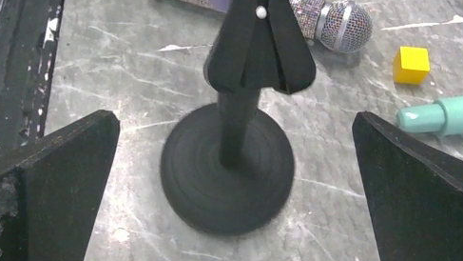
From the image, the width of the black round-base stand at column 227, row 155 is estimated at 109 millimeters.
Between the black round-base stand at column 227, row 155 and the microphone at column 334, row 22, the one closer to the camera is the black round-base stand.
